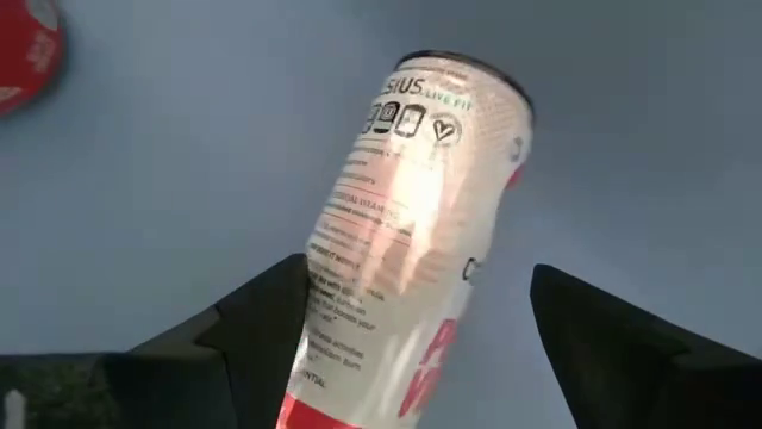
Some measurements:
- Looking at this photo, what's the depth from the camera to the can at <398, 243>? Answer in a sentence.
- I'd estimate 99 mm.
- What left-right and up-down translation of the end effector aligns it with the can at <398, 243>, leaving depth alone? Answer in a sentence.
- That's 7 mm to the left and 15 mm up.
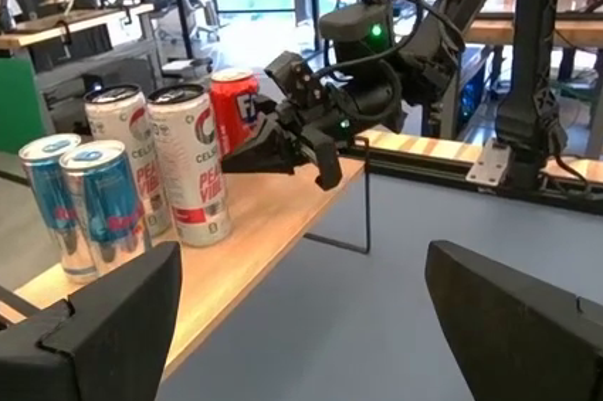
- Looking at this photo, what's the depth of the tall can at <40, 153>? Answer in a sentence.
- I'd estimate 365 mm.
